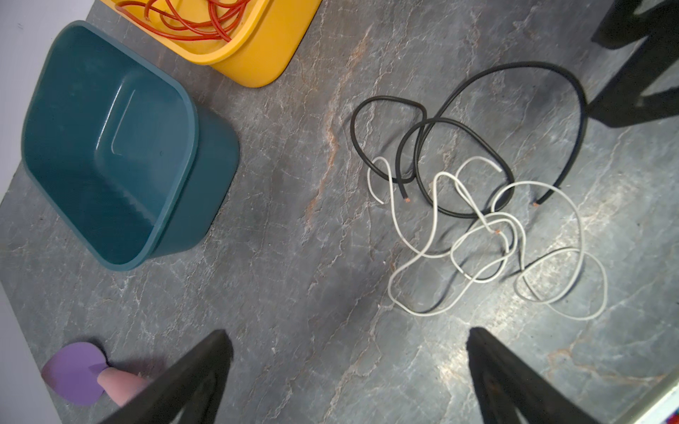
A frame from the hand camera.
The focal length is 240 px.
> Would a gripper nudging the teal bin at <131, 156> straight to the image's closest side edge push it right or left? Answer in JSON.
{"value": "left"}
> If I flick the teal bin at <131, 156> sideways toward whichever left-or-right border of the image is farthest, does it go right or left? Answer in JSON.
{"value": "right"}
